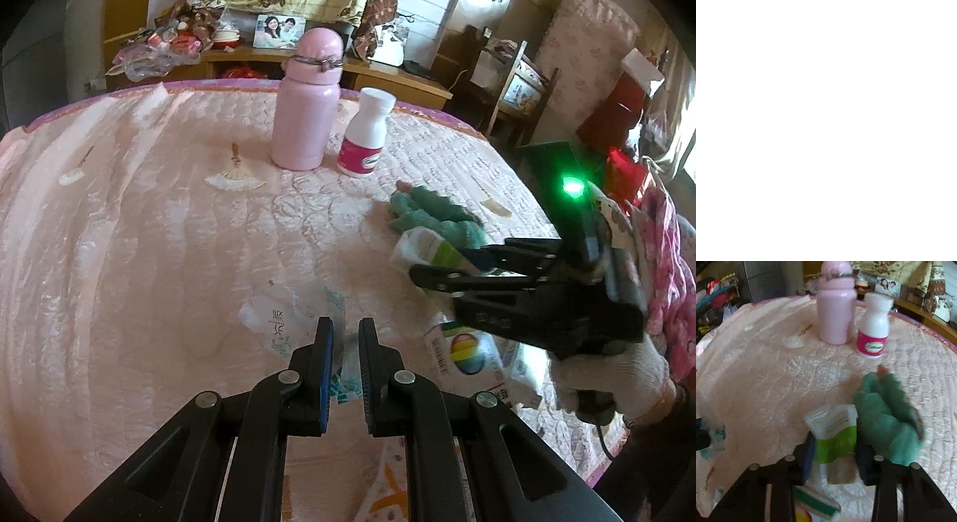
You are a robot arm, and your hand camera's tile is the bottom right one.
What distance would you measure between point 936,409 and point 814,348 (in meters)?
0.238

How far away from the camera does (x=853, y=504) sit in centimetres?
8.5

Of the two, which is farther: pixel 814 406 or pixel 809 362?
pixel 809 362

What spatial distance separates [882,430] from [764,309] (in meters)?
0.622

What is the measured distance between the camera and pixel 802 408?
0.501 feet

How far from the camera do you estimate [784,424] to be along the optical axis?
5.59 inches

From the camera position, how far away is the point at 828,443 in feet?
0.336

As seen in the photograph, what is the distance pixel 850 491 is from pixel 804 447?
7.2cm

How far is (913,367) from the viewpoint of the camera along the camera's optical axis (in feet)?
0.616

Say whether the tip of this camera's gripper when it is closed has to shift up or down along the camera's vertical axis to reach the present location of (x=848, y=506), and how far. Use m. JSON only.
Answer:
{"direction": "down", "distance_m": 0.067}

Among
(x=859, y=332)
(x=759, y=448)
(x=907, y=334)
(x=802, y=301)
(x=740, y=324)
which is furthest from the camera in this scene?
(x=802, y=301)

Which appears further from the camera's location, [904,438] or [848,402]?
[848,402]

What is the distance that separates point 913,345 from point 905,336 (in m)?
0.038

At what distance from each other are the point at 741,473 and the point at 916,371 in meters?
0.319

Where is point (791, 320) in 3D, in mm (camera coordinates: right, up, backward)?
(-105, 211, -314)

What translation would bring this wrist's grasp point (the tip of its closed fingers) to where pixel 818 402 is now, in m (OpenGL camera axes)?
(-0.016, 0.035, -0.031)

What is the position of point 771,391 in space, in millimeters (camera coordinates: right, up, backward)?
(-82, 1, -171)

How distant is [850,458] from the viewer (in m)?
0.085

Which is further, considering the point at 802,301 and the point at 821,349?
the point at 802,301

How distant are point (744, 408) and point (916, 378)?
28.7 centimetres

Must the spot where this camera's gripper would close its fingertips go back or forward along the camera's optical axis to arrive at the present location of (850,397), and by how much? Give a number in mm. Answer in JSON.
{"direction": "forward", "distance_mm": 32}

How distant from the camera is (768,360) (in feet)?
0.697

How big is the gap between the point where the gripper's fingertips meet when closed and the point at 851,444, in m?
0.038

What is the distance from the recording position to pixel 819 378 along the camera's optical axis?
0.178m

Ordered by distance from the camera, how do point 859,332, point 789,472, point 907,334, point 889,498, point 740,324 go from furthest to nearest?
point 740,324 > point 907,334 > point 859,332 > point 789,472 > point 889,498

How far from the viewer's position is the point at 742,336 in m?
0.307

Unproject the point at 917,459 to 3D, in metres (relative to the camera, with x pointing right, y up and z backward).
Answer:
(0.111, -0.080, -0.104)
